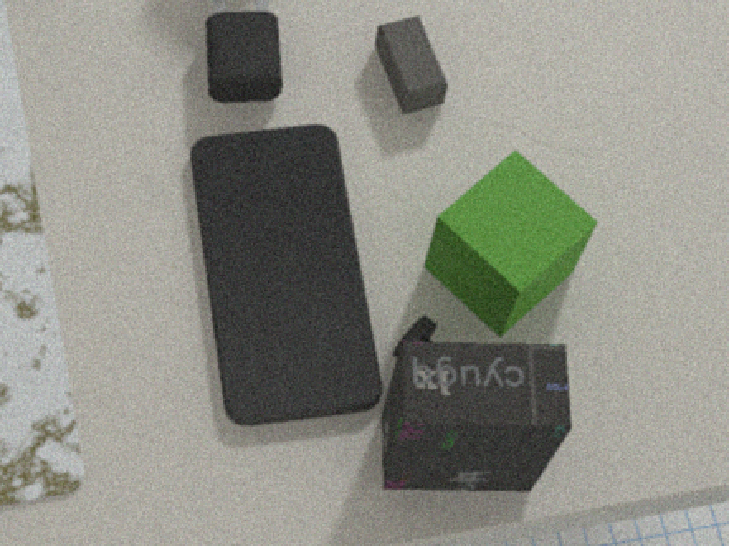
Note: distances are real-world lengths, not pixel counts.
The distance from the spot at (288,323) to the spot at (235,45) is 147 millimeters.
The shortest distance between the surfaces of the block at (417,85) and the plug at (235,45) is 49 millimeters.
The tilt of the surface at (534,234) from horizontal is 0 degrees.
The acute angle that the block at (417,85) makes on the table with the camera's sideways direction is 71 degrees.
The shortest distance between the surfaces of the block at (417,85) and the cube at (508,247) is 61 millimeters.
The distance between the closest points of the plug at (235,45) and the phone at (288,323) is 18 millimeters.
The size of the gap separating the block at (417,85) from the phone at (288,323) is 37 millimeters.
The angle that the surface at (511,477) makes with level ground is 90 degrees.
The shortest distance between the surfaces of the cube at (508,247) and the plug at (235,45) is 115 millimeters.
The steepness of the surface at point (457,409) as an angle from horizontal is 0 degrees.
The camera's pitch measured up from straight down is 27 degrees.
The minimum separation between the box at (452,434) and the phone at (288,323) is 4 millimeters.
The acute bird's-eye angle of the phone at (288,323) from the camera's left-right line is 80 degrees.
